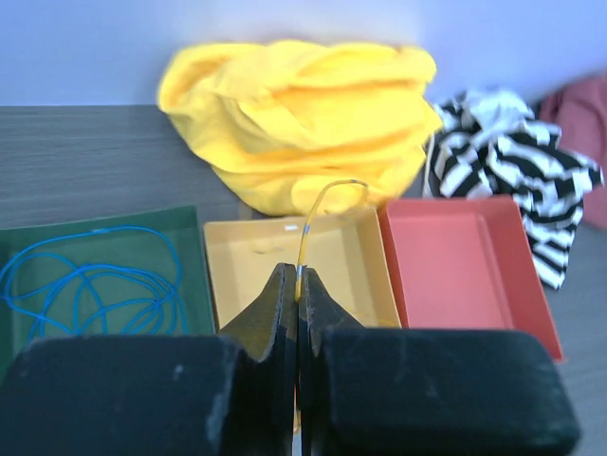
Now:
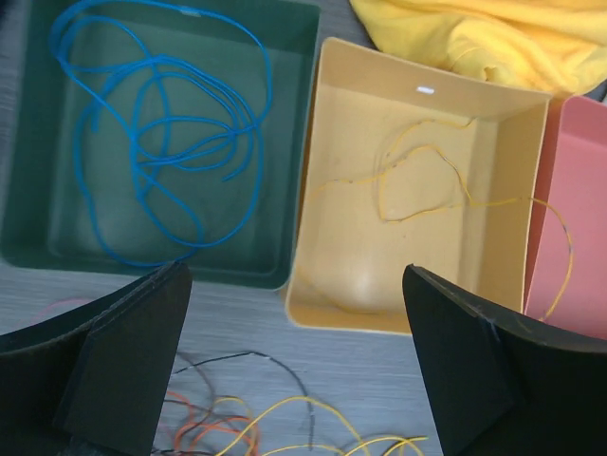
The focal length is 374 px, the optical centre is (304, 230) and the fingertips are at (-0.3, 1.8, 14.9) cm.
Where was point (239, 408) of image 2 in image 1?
out of view
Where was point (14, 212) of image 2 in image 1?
out of view
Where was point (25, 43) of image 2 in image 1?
out of view
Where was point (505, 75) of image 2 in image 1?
[337, 206]
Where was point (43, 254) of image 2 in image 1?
out of view
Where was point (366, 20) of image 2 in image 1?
[235, 190]
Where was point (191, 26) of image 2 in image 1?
[104, 237]
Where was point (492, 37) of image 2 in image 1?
[321, 183]
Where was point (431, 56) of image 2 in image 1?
[285, 206]
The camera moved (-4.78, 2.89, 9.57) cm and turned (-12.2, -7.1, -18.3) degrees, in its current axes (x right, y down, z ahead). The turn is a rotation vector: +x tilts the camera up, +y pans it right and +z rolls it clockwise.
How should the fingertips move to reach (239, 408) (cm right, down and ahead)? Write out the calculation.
In image 1: out of view, so can't triangulate
Estimated depth ≈ 29.9 cm
Right of the camera ≈ -5.3 cm
Down from the camera ≈ 14.4 cm
From the fingertips = (right, down, depth) − fingertips = (-5.3, 14.4, 29.9) − (-0.3, 1.8, 14.9) = (-5.0, 12.6, 15.0) cm
Between the fingers? no
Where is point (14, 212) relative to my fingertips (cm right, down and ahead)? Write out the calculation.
In image 1: out of view, so can't triangulate
Estimated depth ≈ 23.5 cm
Right of the camera ≈ -18.5 cm
Down from the camera ≈ -1.1 cm
From the fingertips = (right, down, depth) − fingertips = (-18.5, -1.1, 23.5) − (-0.3, 1.8, 14.9) = (-18.2, -2.9, 8.6) cm
Between the fingers? no
